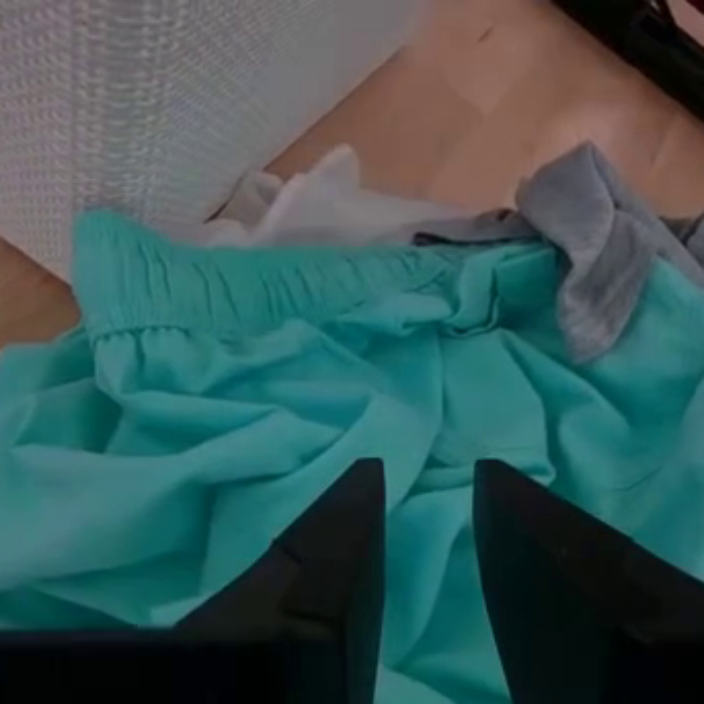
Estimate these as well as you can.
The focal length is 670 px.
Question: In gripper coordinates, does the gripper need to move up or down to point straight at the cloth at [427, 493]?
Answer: down

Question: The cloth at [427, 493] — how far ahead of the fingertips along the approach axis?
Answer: approx. 9.4 cm

